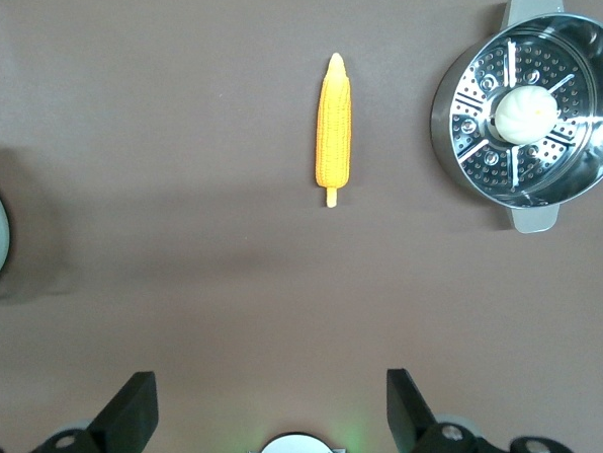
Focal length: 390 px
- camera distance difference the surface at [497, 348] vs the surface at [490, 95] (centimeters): 9.1
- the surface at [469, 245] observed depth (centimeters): 61.0
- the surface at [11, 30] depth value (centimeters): 54.4
